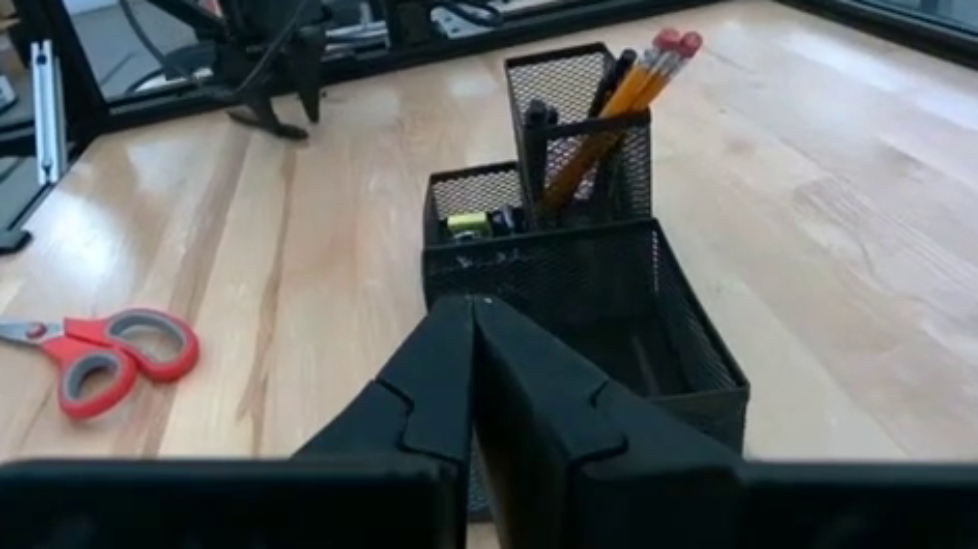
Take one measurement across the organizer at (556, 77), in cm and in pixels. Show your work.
True size ≈ 5.3 cm
Edge pixels: (517, 144), (648, 127)
Size in pixels = sqrt((648 - 517)^2 + (144 - 127)^2) = 132 px
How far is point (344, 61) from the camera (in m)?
0.695
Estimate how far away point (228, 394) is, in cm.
31.9
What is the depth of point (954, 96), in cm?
42.9
